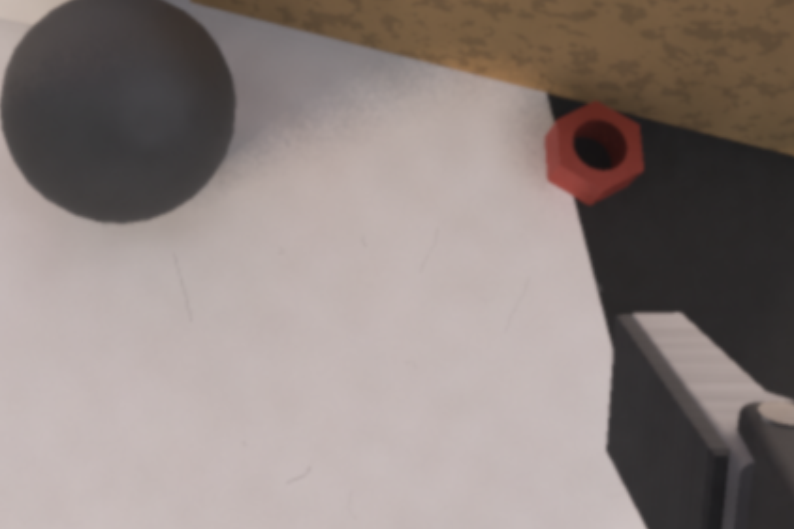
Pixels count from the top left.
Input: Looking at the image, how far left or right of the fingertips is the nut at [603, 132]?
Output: 2.7 in right
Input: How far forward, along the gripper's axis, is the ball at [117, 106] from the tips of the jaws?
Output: About 1.4 in
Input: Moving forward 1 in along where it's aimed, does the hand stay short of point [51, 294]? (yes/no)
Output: Yes
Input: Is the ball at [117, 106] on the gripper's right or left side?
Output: Left
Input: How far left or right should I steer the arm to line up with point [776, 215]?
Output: 4.0 in right
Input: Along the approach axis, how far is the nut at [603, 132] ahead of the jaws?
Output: About 3.0 in
